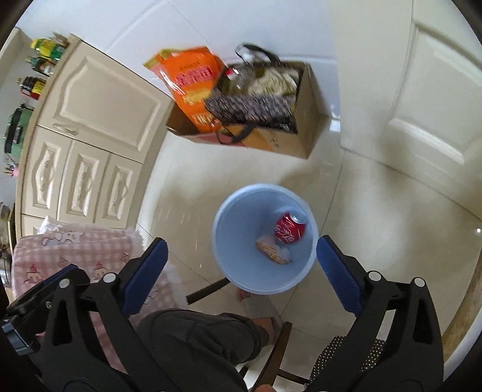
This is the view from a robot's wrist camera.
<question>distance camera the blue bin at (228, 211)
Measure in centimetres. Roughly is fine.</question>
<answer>roughly 46 centimetres</answer>
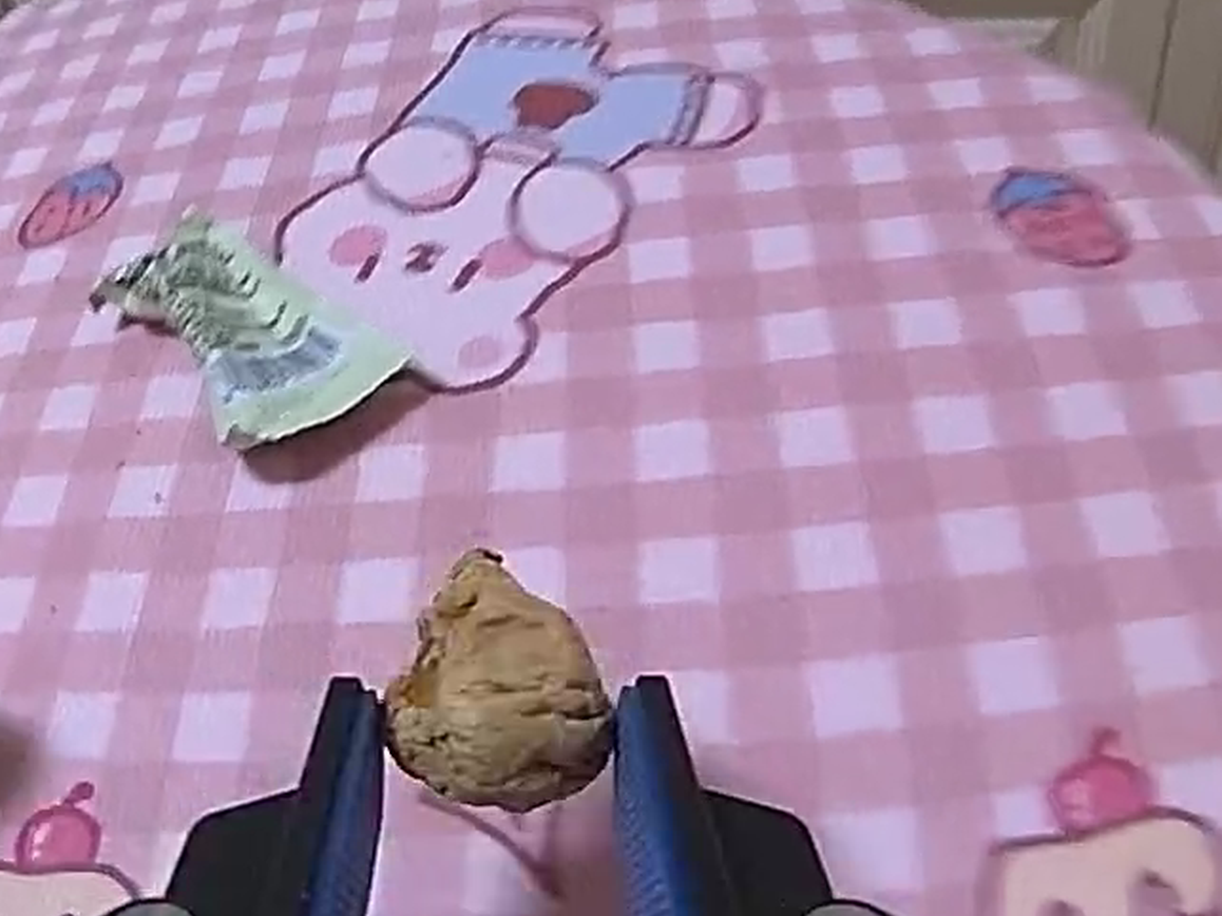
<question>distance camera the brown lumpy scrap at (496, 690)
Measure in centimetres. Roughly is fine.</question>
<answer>roughly 12 centimetres</answer>
